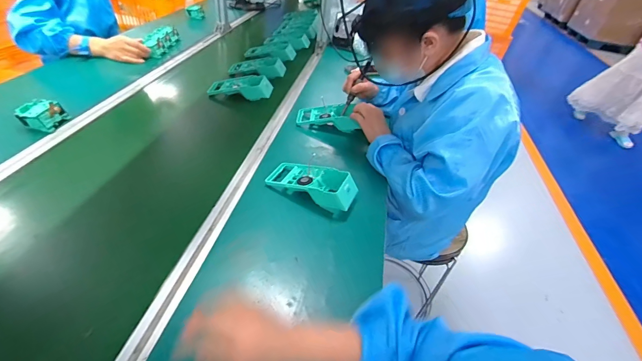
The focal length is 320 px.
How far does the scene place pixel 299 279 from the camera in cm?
51.9

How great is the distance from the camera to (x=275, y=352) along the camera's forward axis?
13.57 inches

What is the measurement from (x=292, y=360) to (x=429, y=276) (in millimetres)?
1109

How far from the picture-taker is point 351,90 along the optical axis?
87.0 centimetres

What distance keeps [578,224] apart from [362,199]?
5.083ft

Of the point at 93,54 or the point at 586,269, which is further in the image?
the point at 586,269

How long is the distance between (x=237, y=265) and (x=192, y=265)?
0.238 ft

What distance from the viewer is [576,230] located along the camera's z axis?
1615mm

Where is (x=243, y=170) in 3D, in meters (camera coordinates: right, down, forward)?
(-0.173, -0.021, 0.706)

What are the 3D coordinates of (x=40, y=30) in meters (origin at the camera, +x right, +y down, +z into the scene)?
(-0.856, -0.455, 0.956)

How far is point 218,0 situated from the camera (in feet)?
4.232

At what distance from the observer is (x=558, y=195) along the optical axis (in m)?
1.791

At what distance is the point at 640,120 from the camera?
6.688ft

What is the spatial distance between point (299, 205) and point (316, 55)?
85.0cm

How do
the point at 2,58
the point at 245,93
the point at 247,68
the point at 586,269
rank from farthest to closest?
the point at 2,58, the point at 586,269, the point at 247,68, the point at 245,93

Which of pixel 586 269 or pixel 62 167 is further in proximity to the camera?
pixel 586 269

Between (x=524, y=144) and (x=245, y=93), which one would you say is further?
(x=524, y=144)

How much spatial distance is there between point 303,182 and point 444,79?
0.376 meters

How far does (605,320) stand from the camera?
1284 mm

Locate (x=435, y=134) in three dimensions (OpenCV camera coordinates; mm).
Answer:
(239, -96, 667)

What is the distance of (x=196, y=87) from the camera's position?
5.230ft

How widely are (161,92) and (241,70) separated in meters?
0.746

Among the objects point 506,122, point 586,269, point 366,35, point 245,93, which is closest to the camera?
point 506,122
